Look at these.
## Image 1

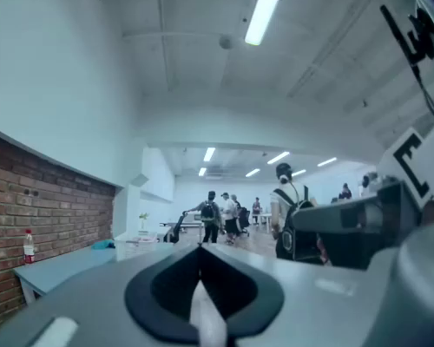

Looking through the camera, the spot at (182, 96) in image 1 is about 2.08 m away.
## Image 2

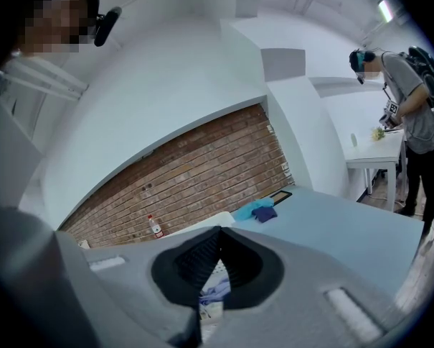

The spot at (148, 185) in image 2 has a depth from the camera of 0.80 m.
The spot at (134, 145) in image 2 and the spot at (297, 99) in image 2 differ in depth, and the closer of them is the spot at (297, 99) in image 2.
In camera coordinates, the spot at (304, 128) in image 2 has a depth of 0.54 m.
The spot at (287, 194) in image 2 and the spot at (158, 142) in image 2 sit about 0.92 m from each other.
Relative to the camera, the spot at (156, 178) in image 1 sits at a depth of 3.15 m.
